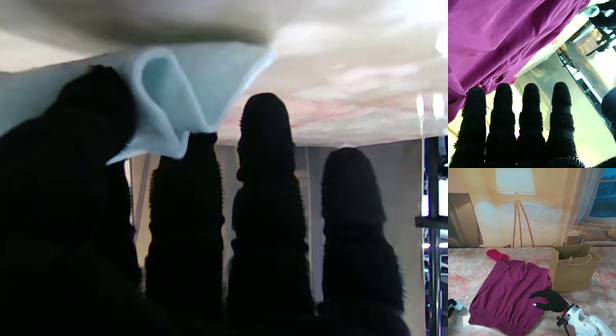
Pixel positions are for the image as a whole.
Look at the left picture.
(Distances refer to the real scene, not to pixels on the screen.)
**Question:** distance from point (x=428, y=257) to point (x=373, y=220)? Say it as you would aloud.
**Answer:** Sixty-six centimetres.

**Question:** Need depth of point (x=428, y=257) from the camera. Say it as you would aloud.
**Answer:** Seventy centimetres.

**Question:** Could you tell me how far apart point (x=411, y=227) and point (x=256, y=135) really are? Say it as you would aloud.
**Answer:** Sixty-six centimetres.

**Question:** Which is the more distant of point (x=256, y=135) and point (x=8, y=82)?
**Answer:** Point (x=256, y=135).

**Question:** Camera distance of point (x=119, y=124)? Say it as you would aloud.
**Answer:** Eight centimetres.

